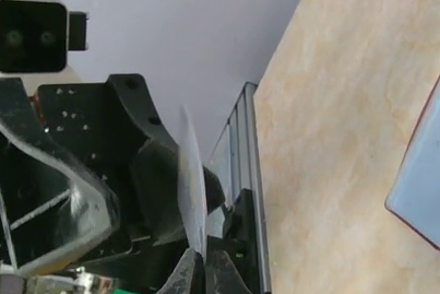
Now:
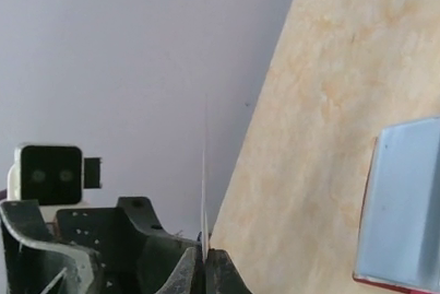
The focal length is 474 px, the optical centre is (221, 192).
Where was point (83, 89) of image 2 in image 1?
out of view
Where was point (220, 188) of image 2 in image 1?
[272, 37]
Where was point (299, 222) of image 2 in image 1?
[345, 112]
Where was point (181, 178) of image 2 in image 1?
[230, 22]
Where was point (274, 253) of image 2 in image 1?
[312, 137]
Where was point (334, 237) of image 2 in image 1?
[377, 146]
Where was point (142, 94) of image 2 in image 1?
out of view
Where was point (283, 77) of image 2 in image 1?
out of view
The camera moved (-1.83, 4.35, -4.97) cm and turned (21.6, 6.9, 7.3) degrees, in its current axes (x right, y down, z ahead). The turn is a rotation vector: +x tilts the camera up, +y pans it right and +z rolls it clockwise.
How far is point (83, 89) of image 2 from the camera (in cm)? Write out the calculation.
Match in image 1: out of view, so can't triangulate
Estimated depth: about 62.3 cm
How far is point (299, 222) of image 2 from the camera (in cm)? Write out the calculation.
Match in image 1: (345, 112)
Lens distortion: small
With the camera's turn undone = (345, 112) rotated by (-21.6, -6.9, -7.3) degrees = (286, 281)
Disparity in y = 281 - 222 = 59 px
Pixels from centre = 281 - 192 = 89 px
Depth = (focal length * move down - pixels from centre * move ahead) / disparity = (474 * 4.35 - 89 * (-4.97)) / 59 = (2061.9 - (-442.33)) / 59 = 2504.23 / 59 = 42.4 cm
